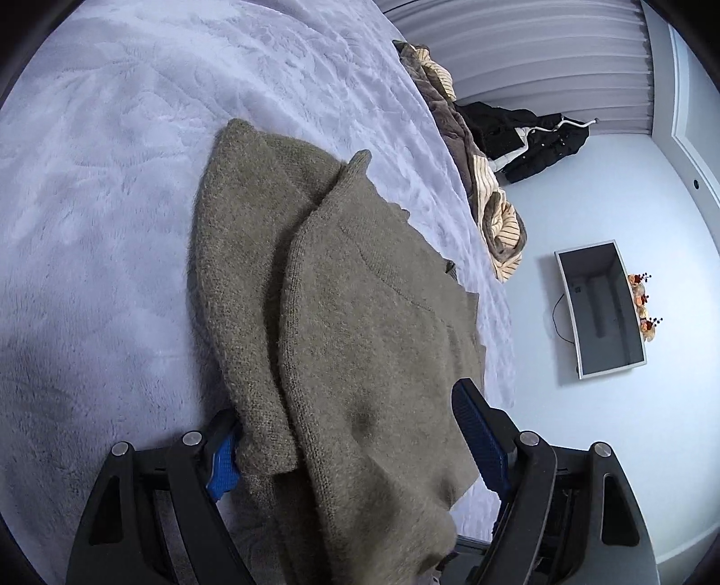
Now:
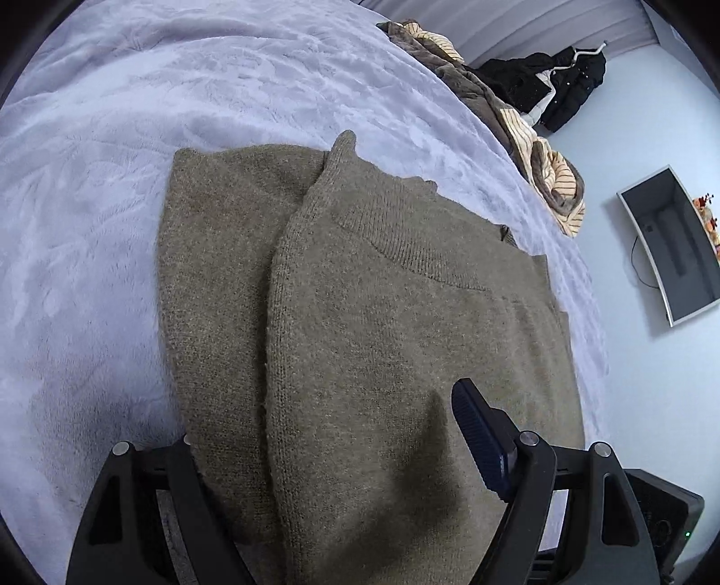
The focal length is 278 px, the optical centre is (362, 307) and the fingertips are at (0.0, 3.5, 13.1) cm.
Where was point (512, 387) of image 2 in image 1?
[441, 391]
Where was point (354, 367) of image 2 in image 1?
[342, 341]
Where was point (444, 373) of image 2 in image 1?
[396, 366]
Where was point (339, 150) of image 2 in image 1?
[356, 166]
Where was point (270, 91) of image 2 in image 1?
[308, 87]
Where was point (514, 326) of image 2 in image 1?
[447, 345]
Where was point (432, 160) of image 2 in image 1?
[409, 191]
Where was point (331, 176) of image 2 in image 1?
[347, 188]
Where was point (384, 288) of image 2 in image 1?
[363, 288]
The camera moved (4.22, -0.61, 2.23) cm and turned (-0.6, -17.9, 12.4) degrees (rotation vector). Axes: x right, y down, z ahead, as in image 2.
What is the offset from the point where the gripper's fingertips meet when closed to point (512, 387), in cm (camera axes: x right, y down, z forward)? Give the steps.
In image 1: (441, 391)
Lens distortion: too large to triangulate
Depth by eye ≈ 17.5 cm
Right of the camera ≈ 10.9 cm
Down from the camera ≈ 5.8 cm
From the fingertips = (right, down, depth) − fingertips = (10.9, 5.8, 17.5) − (0.0, 3.5, 13.1) = (10.9, 2.3, 4.4) cm
Is that point where the fingertips would close? no
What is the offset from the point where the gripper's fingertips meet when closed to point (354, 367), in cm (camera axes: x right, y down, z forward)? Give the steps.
In image 1: (342, 341)
Lens distortion: small
Corrected for the turn = (342, 341) rotated by (0.6, 17.9, -12.4) degrees = (437, 333)
Disparity in x = 437 − 354 = 83 px
Pixels from centre = 437 − 362 = 75 px
Depth = (focal length × move right − pixels from centre × move ahead) / disparity = (278 × 4.22 − 75 × 2.23) / 83 = (1173.16 − 167.25) / 83 = 1005.91 / 83 = 12.1 cm
Right of the camera = (x − centre x) × depth / focal length = (354 − 362) × 12.1 / 278 = -0.3 cm
Down from the camera = (y − centre y) × depth / focal length = (367 − 307) × 12.1 / 278 = 2.6 cm
From the fingertips = (right, down, depth) − fingertips = (-0.3, 2.6, 12.1) − (0.0, 3.5, 13.1) = (-0.3, -0.9, -1.0) cm
Is that point where the fingertips would close? maybe
